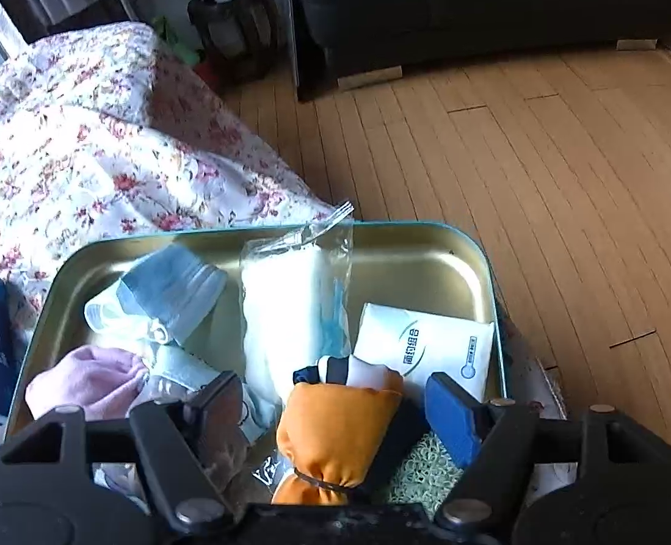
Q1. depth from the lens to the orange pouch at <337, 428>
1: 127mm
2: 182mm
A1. 2

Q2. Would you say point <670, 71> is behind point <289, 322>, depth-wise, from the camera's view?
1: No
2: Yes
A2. 2

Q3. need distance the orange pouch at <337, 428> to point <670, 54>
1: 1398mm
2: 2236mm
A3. 1

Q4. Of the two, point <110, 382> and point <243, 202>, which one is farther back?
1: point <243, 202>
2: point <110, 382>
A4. 1

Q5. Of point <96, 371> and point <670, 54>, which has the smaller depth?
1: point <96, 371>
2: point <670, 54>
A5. 1

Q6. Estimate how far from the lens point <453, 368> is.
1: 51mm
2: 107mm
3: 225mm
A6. 3

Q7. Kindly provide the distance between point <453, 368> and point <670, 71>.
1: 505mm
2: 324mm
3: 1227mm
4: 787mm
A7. 3

